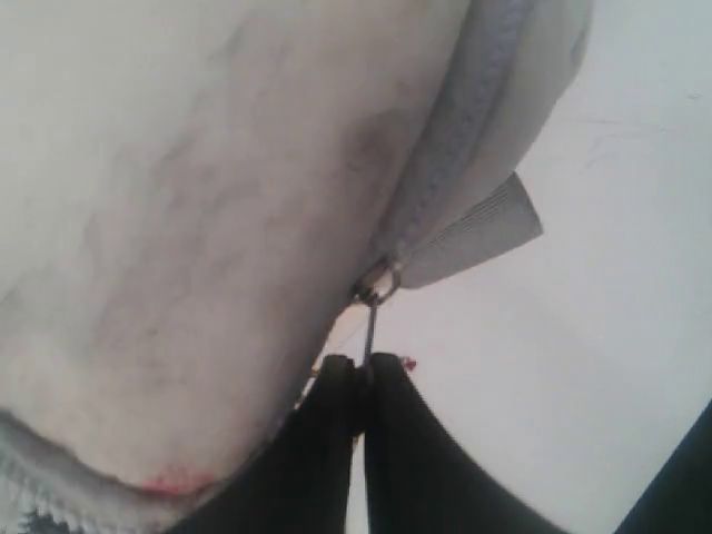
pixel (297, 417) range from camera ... 8.8 cm
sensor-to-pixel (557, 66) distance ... 26.8 cm
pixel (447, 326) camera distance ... 28.4 cm
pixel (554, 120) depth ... 27.6 cm
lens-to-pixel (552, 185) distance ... 28.2 cm
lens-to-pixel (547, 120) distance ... 27.5 cm
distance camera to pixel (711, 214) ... 31.0 cm
